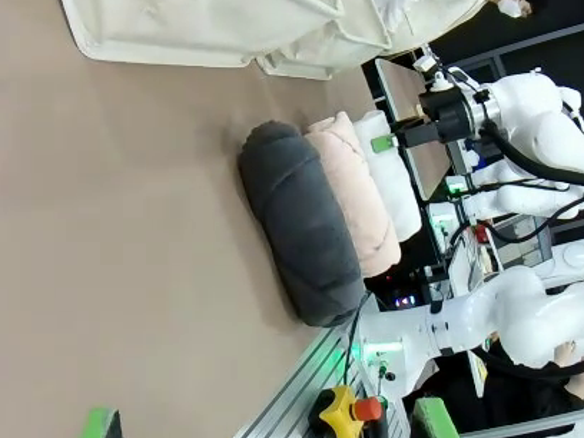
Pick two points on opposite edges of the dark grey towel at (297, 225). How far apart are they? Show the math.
True span ≈ 7.7 cm
Edge pixels: (268, 238), (339, 208)
Span in the image = √((339 - 268)² + (238 - 208)²) = 77 px
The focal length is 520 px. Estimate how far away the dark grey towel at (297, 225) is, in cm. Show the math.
Depth = focal length · true span / span in the image = 520 · 7.7 / 77 = 52.0 cm
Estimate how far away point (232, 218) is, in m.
0.476
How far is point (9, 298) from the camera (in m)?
0.260
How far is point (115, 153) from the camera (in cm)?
35.9
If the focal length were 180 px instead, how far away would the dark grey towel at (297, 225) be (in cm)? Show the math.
Depth = focal length · true span / span in the image = 180 · 7.7 / 77 = 18.0 cm
